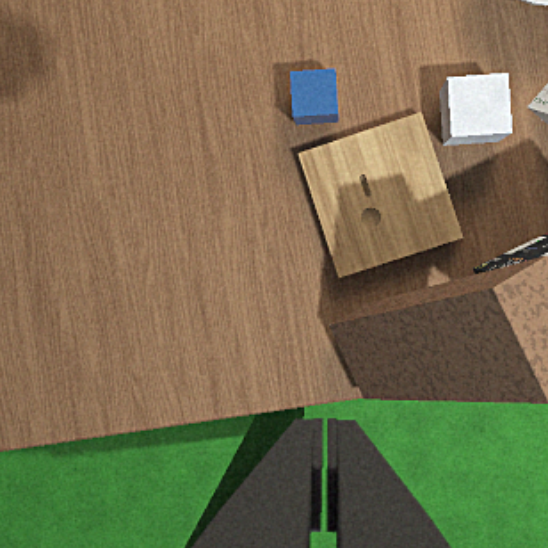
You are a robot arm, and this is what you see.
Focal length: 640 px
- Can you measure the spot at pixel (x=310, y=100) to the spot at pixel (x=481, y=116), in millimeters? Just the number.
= 133
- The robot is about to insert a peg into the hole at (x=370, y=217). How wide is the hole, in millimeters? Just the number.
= 16
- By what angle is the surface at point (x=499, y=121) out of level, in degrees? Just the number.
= 0
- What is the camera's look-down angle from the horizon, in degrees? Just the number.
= 82
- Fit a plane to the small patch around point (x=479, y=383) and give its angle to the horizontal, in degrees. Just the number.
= 60
